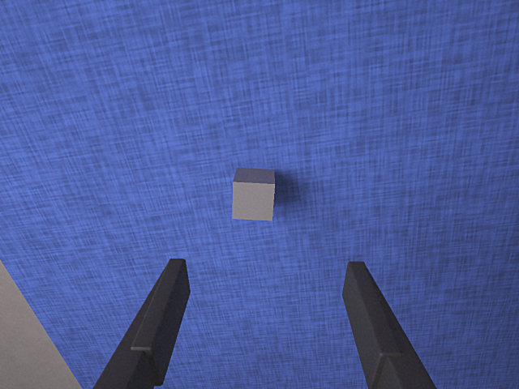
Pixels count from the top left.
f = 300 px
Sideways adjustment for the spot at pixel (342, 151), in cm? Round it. About 5 centimeters right, I think.
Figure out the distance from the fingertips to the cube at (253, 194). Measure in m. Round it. My estimate: 0.06 meters.
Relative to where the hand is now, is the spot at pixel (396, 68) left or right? Looks like right.
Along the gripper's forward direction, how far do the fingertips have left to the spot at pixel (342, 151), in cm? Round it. Something like 9 centimeters.
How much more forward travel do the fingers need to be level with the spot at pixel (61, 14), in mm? Roughly 93 millimeters ahead of the tips.
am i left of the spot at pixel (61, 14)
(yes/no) No
